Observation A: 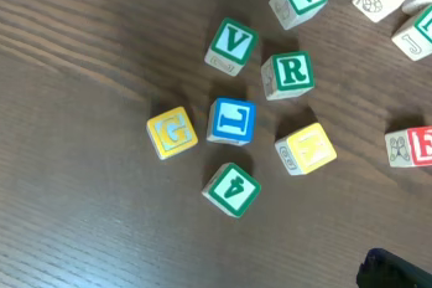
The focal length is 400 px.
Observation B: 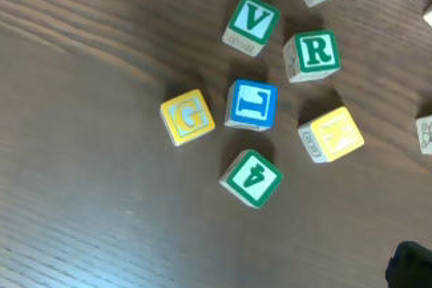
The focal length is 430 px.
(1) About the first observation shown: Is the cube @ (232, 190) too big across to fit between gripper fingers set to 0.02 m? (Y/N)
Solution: Y
